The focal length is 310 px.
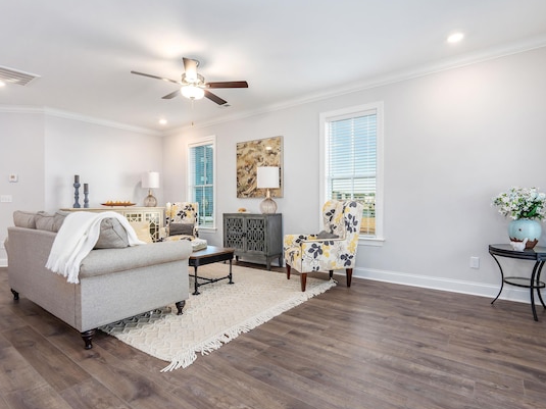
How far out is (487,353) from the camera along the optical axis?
206cm

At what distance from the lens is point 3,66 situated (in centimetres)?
357

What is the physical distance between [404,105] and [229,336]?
3274 mm

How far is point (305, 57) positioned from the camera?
11.1 ft

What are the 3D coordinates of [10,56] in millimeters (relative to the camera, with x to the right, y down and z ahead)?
(-2789, -1574, 3350)

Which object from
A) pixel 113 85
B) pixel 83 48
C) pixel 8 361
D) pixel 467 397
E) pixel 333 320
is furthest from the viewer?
pixel 113 85

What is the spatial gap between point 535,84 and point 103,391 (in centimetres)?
436

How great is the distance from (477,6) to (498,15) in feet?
0.98

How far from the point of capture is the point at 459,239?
3.41 metres

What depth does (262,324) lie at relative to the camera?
260 centimetres

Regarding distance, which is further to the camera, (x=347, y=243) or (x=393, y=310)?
(x=347, y=243)

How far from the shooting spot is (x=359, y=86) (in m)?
4.08

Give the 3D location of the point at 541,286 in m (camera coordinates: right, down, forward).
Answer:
(2.45, 0.75, 2.77)

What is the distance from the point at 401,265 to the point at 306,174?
1.83 m

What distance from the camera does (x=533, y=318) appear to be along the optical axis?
8.54ft

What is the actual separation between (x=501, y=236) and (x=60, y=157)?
6.50 m

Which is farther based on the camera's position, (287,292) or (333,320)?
(287,292)

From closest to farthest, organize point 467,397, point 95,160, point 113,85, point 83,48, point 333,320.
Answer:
point 467,397 → point 333,320 → point 83,48 → point 113,85 → point 95,160

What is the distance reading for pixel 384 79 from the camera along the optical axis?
12.7ft

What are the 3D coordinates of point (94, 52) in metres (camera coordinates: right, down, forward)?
(-1.85, -1.58, 3.25)

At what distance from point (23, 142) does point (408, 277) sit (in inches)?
244

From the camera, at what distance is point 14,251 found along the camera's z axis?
3144mm
